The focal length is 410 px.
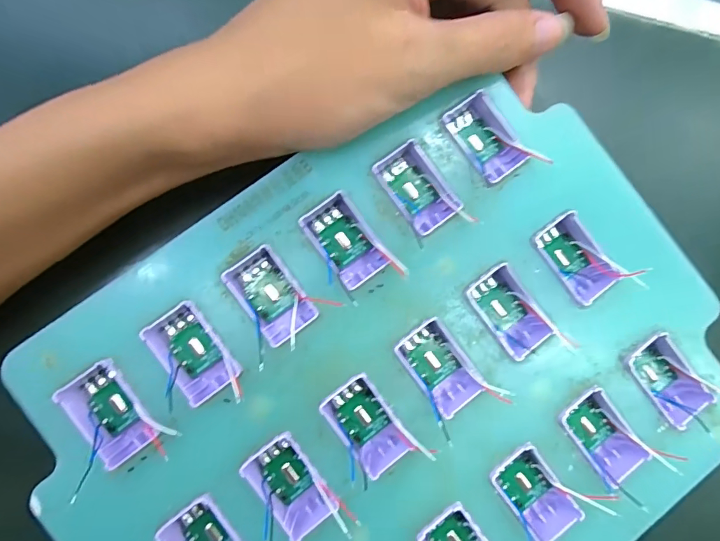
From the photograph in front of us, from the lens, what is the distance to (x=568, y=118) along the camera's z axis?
15.4 cm

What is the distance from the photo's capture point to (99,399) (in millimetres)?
141

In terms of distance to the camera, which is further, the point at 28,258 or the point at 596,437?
the point at 596,437

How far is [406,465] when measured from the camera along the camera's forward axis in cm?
14.0

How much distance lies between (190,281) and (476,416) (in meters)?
0.11

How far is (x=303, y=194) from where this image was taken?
5.70 inches

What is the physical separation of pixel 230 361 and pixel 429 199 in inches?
3.62

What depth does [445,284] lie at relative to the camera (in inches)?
5.76

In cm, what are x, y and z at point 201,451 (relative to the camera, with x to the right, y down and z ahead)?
(-5.3, 6.0, 13.6)

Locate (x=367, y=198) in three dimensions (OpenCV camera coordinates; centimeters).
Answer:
(0.3, -2.6, 14.6)

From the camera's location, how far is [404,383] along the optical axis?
0.14 metres

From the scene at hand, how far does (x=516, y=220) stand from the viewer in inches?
5.92

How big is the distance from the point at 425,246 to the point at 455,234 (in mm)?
12

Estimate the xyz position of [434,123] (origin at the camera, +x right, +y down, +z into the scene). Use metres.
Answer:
(0.027, -0.054, 0.150)

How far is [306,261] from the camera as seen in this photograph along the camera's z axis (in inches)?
5.61

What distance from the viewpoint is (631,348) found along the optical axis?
0.15 metres

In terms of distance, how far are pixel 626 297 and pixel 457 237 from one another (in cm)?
6.7

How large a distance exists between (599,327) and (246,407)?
0.13 meters
